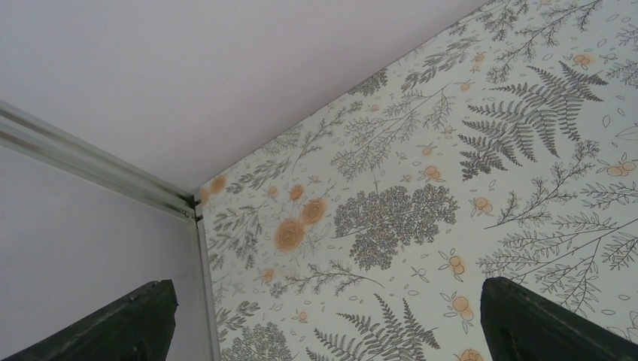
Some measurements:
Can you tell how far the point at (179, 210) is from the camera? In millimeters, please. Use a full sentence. The point at (179, 210) is at a depth of 507 millimeters.
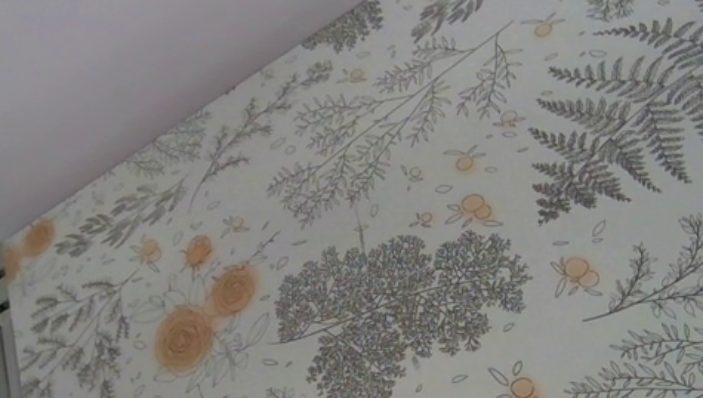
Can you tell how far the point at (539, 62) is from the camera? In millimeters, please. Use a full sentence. The point at (539, 62) is at a depth of 366 millimeters.
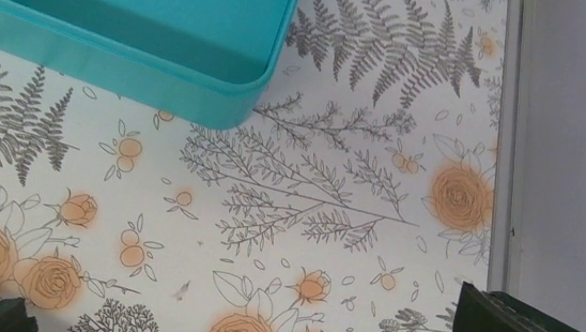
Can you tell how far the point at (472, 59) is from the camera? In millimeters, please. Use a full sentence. The point at (472, 59) is at a depth of 349 millimeters.
